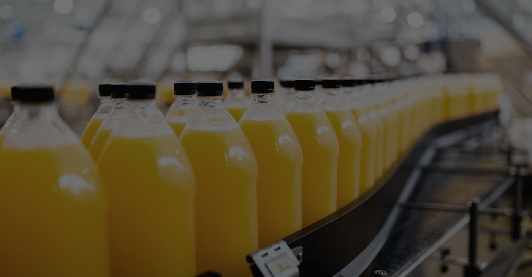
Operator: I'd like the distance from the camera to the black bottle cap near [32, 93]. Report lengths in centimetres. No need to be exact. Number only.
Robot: 54
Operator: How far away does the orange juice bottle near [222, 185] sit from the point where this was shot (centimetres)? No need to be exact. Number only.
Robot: 63
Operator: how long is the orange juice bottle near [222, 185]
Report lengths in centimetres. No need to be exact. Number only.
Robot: 22
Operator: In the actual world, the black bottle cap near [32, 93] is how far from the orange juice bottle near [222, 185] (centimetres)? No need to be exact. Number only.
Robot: 22
